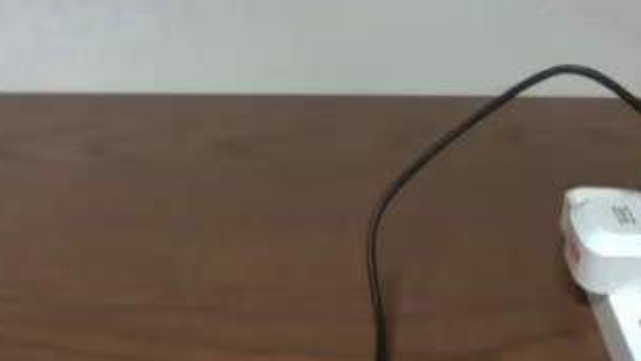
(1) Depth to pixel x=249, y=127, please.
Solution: 22.1 inches
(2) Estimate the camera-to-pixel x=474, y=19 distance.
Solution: 22.2 inches
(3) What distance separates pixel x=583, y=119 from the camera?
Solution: 21.5 inches
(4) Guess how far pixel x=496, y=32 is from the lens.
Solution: 22.3 inches
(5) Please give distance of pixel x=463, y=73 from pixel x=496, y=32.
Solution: 1.8 inches
